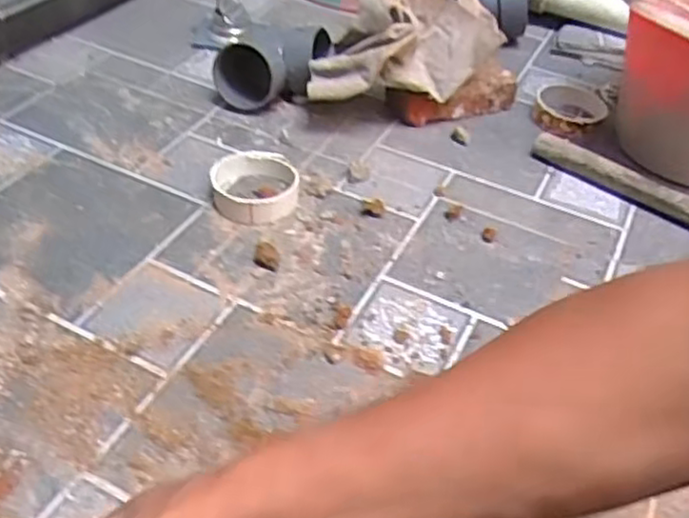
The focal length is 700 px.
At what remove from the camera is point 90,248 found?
68.0cm

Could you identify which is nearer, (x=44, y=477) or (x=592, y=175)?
(x=44, y=477)

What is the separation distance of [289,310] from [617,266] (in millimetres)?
341

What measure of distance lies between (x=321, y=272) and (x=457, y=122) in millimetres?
328

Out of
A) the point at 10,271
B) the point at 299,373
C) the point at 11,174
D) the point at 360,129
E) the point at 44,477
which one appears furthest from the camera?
the point at 360,129

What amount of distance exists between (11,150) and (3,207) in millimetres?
98

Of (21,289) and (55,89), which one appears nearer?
(21,289)

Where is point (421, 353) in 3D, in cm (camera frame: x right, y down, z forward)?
(6.7, 8.3, 61.5)

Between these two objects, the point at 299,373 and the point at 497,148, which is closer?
the point at 299,373

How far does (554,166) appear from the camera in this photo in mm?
838

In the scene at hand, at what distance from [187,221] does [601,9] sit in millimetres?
772

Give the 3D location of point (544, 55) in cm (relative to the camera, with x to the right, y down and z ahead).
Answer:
(30.3, -30.7, 106.4)

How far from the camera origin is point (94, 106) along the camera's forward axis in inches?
33.71

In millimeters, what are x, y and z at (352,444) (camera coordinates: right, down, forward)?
(4, 91, 345)

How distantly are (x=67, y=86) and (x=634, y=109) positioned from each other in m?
0.686

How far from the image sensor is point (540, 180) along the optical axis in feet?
2.707

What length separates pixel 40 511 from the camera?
19.34 inches

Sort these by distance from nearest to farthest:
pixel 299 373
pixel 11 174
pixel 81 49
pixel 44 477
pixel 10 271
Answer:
pixel 44 477, pixel 299 373, pixel 10 271, pixel 11 174, pixel 81 49

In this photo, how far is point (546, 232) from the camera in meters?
0.759

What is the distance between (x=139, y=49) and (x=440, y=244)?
516 millimetres

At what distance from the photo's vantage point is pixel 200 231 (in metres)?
0.710

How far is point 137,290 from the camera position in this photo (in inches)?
25.33

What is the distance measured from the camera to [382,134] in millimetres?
854
